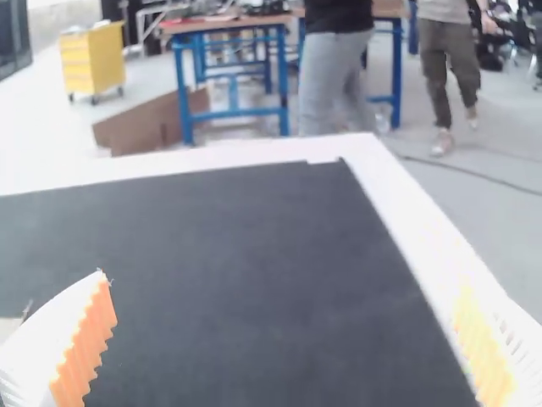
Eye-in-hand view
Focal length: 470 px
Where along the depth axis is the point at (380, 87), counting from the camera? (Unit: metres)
4.104m.
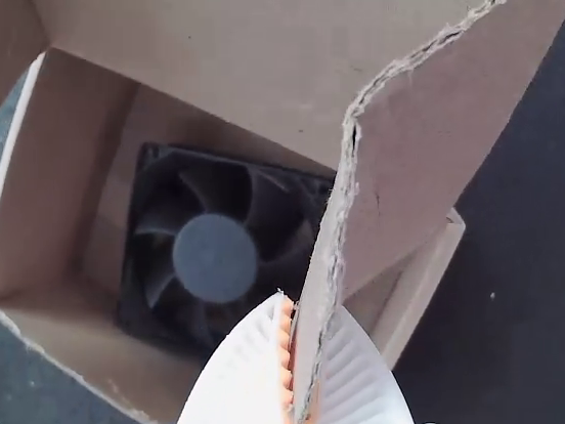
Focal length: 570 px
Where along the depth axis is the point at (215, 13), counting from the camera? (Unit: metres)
0.170m.
